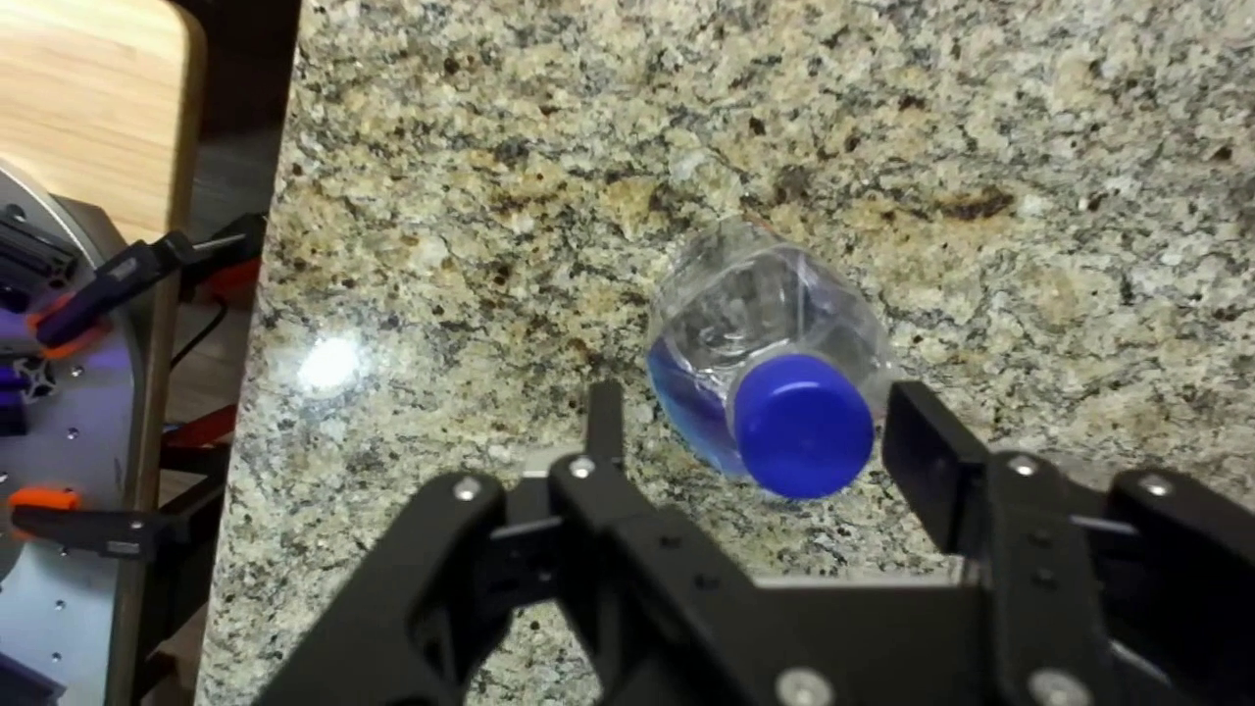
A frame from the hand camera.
> In the real world, how wide is the blue cap? I need it in centimeters.
2.9 cm
> Could you estimate how far the blue cap is from the camera? I need it in centimeters.
15.5 cm
